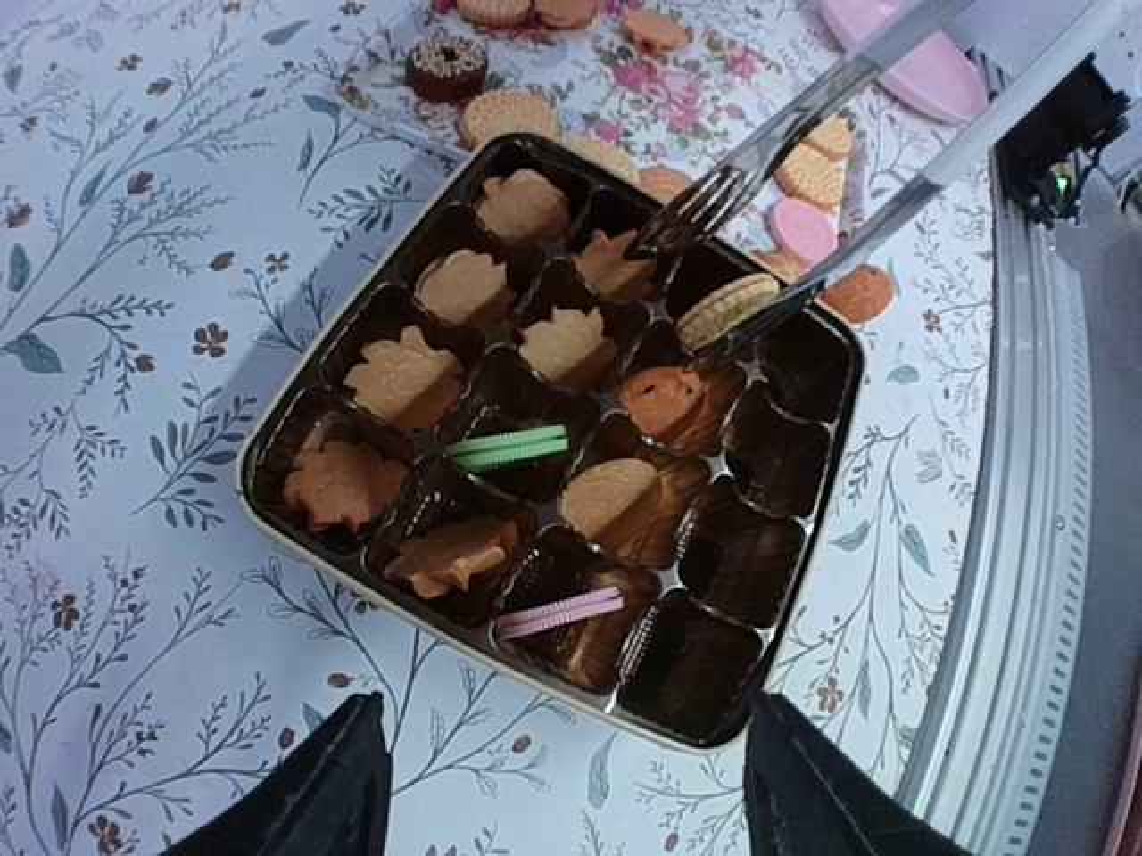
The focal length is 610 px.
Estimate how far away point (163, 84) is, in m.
0.25
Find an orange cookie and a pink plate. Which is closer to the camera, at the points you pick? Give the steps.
Orange cookie: pixel (616, 277), depth ≈ 23.2 cm
Pink plate: pixel (937, 81), depth ≈ 45.4 cm
Depths: 23.2 < 45.4
Closer to the camera: orange cookie
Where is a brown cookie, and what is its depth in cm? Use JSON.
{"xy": [343, 482], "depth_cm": 18.8}
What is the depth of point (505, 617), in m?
0.18
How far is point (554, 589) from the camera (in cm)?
18.9
